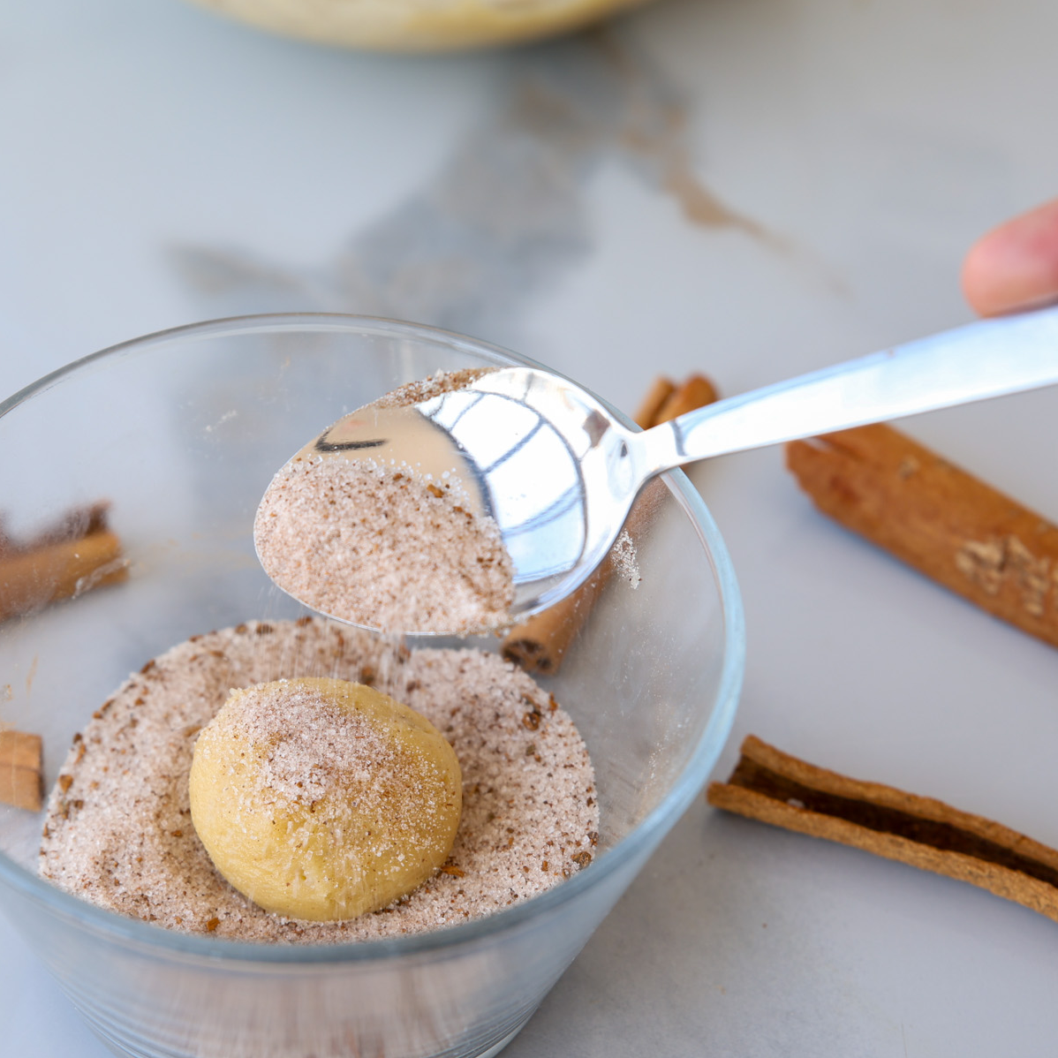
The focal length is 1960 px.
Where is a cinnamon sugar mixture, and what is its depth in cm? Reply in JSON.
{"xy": [186, 689], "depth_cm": 28.8}
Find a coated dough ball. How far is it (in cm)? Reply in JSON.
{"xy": [323, 796], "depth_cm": 25.4}
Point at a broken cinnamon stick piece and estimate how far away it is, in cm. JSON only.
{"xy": [939, 847], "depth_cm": 27.5}
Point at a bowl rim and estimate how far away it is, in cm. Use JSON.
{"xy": [262, 949], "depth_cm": 21.1}
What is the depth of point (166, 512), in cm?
30.2
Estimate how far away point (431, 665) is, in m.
0.292
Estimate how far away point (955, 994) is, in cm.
26.3
